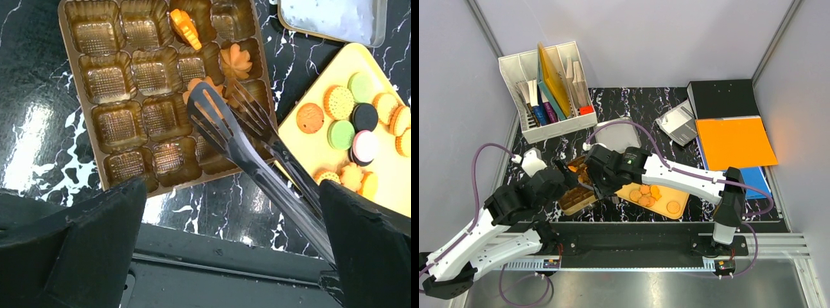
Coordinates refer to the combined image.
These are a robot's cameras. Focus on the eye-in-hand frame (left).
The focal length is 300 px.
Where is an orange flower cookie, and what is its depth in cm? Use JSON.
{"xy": [235, 60], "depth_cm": 31.4}
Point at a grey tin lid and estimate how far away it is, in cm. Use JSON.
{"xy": [329, 1], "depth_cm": 41.0}
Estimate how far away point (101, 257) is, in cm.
9.9
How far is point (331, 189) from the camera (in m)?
0.135
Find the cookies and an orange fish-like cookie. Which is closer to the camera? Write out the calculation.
Cookies: pixel (365, 117), depth ≈ 43.1 cm
Orange fish-like cookie: pixel (185, 28), depth ≈ 26.7 cm
Depths: 26.7 < 43.1
Closer to the camera: orange fish-like cookie
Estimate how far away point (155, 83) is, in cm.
31.3
